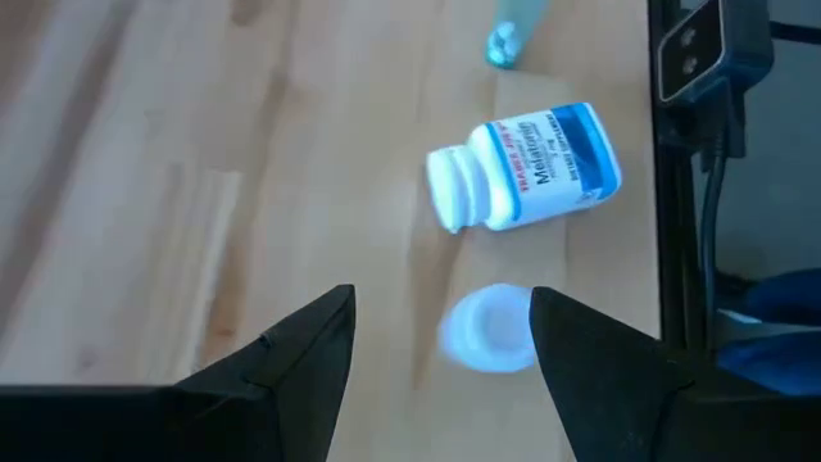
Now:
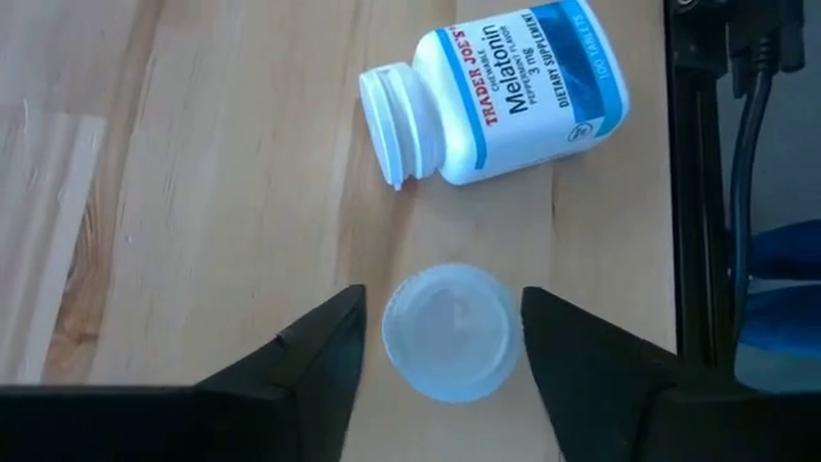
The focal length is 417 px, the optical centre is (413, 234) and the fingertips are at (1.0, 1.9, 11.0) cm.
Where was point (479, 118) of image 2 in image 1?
[516, 187]
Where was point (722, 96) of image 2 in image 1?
[695, 168]
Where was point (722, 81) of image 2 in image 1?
[695, 157]
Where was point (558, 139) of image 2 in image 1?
[570, 201]
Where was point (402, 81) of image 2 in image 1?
[463, 159]
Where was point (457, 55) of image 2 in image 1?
[501, 143]
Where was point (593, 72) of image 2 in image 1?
[595, 156]
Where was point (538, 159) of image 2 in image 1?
[555, 214]
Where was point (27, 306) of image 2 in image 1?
[187, 307]
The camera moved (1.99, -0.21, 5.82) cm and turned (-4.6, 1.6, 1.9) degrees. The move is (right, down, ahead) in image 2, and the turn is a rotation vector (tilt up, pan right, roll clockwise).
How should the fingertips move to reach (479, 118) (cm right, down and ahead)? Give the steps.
Match in image 1: (516, 187)
Lens distortion: small
Corrected for the turn = (516, 187) rotated by (4.6, -1.6, -1.9) degrees = (503, 150)
Parallax in y = 150 − 118 = 32 px
Pixels from centre = 150 − 234 = -84 px
Depth = (focal length × move down − pixels from centre × move ahead) ÷ parallax = (417 × (-0.21) − (-84) × 5.82) ÷ 32 = (-87.57 − (-488.88)) ÷ 32 = 401.31 ÷ 32 = 12.5 cm
Right of the camera = (x − centre x) × depth ÷ focal length = (479 − 413) × 12.5 ÷ 417 = 2.0 cm
Down from the camera = (y − centre y) × depth ÷ focal length = (118 − 234) × 12.5 ÷ 417 = -3.5 cm
From the fingertips = (right, down, depth) − fingertips = (2.0, -3.5, 12.5) − (1.0, 1.9, 11.0) = (1.0, -5.4, 1.5) cm
Would the fingertips close on that exact spot? no
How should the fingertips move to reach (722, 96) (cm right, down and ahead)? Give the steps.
Match in image 1: (695, 168)
Lens distortion: small
Corrected for the turn = (695, 168) rotated by (4.6, -1.6, -1.9) degrees = (680, 126)
Parallax in x = 680 − 722 = -42 px
Pixels from centre = 680 − 413 = 267 px
Depth = (focal length × move right − pixels from centre × move ahead) ÷ parallax = (417 × 1.99 − 267 × 5.82) ÷ (-42) = (829.83 − 1553.94) ÷ (-42) = -724.11 ÷ (-42) = 17.2 cm
Right of the camera ≈ 13.0 cm
Down from the camera ≈ -5.7 cm
From the fingertips = (right, down, depth) − fingertips = (13.0, -5.7, 17.2) − (1.0, 1.9, 11.0) = (12.0, -7.6, 6.2) cm
Would the fingertips close on that exact spot? no
